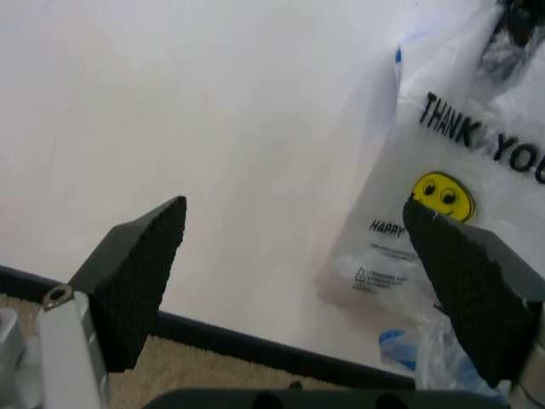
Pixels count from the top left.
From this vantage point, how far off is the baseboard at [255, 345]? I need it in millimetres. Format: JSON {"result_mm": 574}
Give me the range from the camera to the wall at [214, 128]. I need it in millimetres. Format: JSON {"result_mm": 431}
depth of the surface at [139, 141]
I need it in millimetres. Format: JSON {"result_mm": 440}
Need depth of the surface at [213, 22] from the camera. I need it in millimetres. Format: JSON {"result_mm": 383}
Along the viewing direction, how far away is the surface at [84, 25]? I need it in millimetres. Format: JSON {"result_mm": 386}
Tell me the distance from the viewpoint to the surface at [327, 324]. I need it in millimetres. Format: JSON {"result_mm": 558}
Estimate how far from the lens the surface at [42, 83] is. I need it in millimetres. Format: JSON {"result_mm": 412}
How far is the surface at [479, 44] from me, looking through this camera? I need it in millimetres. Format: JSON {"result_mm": 359}
